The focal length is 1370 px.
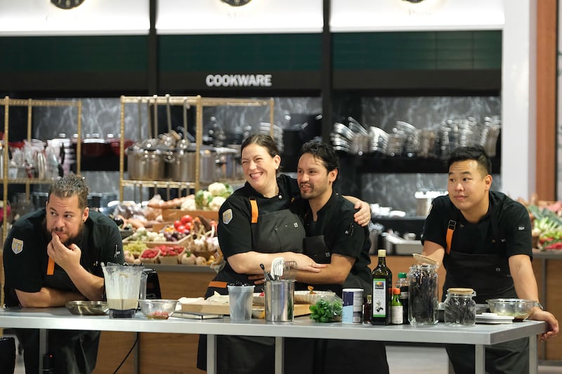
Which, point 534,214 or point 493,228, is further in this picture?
point 534,214

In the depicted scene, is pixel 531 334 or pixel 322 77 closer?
pixel 531 334

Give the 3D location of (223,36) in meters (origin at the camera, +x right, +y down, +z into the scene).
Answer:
(-0.61, -1.59, 14.40)

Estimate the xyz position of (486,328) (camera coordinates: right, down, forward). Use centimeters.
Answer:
(80, 55, 530)

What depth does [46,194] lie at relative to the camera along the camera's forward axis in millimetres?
14032

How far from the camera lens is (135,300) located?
227 inches

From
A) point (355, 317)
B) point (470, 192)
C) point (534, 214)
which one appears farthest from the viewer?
point (534, 214)

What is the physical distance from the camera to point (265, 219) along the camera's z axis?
260 inches

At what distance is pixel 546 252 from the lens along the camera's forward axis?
33.0 feet

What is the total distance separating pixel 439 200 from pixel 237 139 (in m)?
7.22

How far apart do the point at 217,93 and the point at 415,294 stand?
30.7 ft

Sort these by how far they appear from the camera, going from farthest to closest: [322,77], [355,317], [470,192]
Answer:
[322,77] > [470,192] > [355,317]

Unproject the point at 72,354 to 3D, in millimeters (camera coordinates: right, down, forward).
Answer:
(-967, 780, 6353)

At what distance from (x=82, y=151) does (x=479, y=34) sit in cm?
423

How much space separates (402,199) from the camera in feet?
48.9

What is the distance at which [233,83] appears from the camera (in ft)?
47.1

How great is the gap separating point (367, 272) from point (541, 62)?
742 centimetres

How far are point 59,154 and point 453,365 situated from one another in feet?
22.1

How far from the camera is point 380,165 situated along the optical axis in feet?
46.2

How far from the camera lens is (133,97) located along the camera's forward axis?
1170cm

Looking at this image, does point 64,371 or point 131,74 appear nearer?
point 64,371

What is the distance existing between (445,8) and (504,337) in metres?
9.14

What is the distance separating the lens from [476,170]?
6.56 metres
